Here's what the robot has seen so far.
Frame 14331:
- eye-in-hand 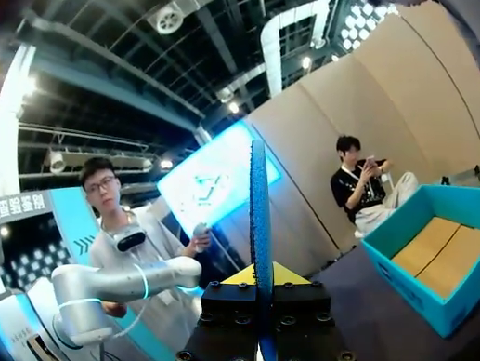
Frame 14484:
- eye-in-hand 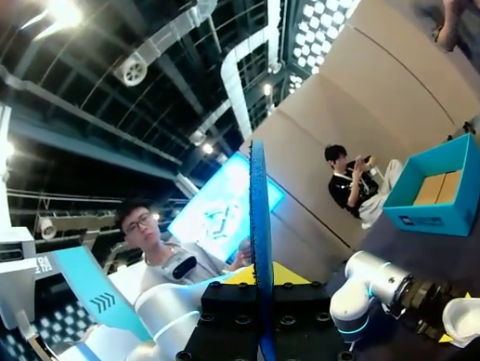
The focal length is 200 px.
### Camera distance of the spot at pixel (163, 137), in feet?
21.4ft

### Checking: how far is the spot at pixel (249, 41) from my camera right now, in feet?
15.9ft

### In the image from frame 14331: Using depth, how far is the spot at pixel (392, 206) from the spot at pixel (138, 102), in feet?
16.9ft

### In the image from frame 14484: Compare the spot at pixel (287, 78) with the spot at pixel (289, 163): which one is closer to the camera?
the spot at pixel (289, 163)

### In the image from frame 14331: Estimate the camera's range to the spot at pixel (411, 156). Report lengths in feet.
4.7ft

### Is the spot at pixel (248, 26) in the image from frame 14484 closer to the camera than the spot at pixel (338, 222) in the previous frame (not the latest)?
no

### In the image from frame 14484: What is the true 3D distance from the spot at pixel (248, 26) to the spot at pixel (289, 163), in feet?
17.9ft

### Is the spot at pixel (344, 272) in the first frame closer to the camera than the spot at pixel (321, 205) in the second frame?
yes

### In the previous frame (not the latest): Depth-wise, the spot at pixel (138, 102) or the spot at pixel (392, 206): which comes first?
the spot at pixel (392, 206)

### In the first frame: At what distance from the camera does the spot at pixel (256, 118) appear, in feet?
6.2ft

